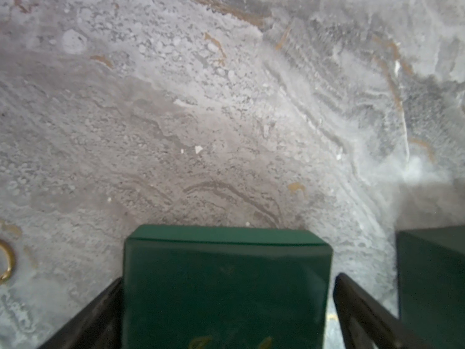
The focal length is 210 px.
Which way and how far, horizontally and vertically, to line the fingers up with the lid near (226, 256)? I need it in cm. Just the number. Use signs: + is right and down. -0.2, -2.6
